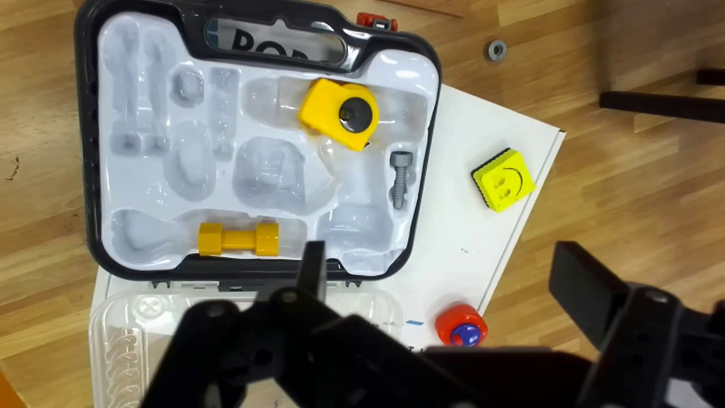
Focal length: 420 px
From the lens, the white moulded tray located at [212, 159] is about 0.35 m away.
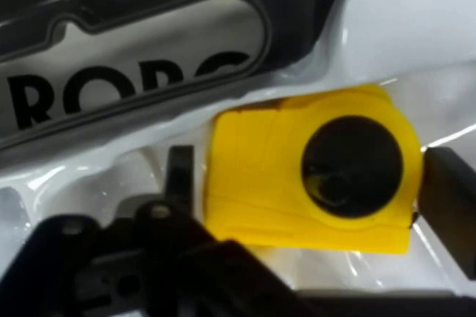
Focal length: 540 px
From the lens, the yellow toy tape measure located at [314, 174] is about 0.16 m away.
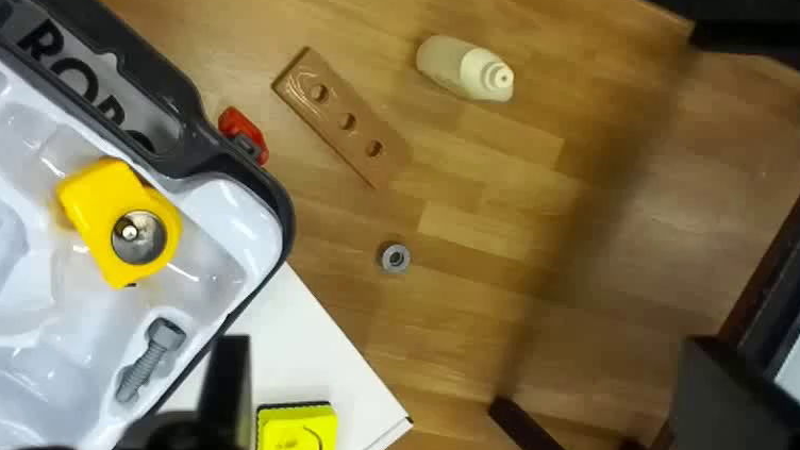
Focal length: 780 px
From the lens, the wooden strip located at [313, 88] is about 0.57 m away.
